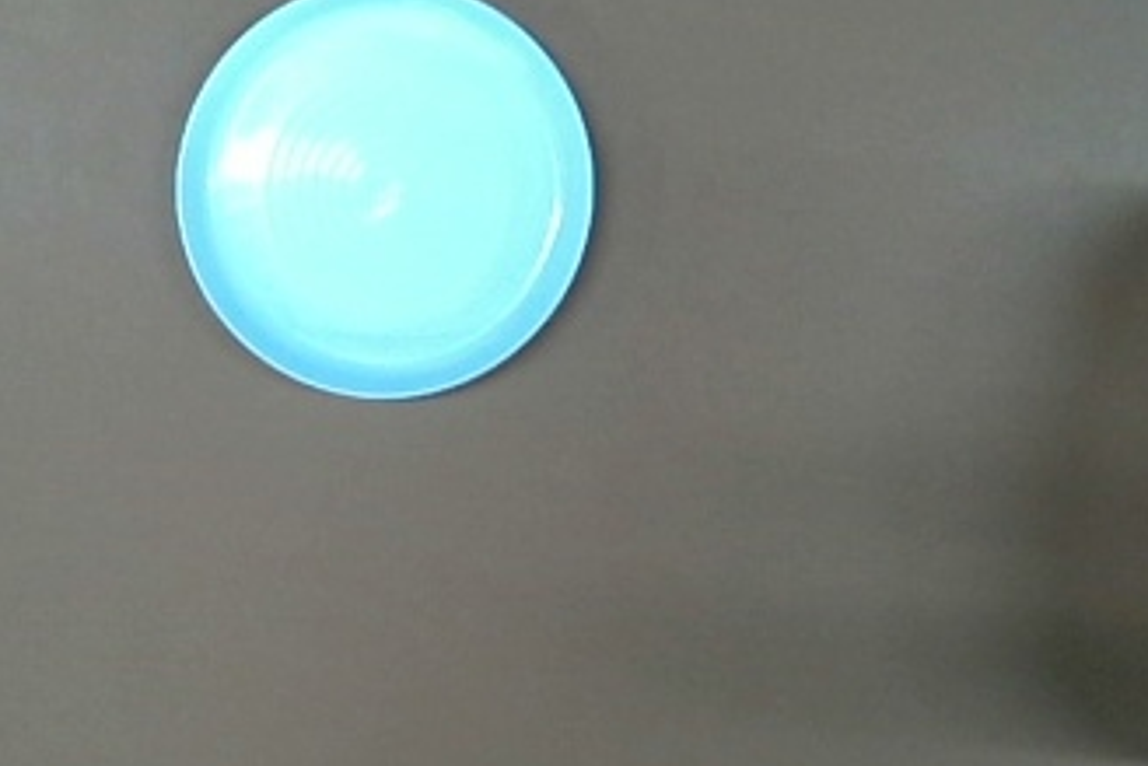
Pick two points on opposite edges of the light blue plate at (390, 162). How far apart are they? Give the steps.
True span ≈ 18.6 cm
Edges: (176, 188), (593, 188)
Apparent span = 593 − 176 = 417 px
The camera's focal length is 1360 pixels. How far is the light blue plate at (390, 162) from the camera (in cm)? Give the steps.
Depth = focal length × true span ÷ apparent span = 1360 × 18.6 ÷ 417 = 60.7 cm
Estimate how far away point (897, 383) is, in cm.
60.7
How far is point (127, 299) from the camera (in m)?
0.629
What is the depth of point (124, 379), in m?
0.632
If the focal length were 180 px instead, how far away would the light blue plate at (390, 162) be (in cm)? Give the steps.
Depth = focal length × true span ÷ apparent span = 180 × 18.6 ÷ 417 = 8.0 cm
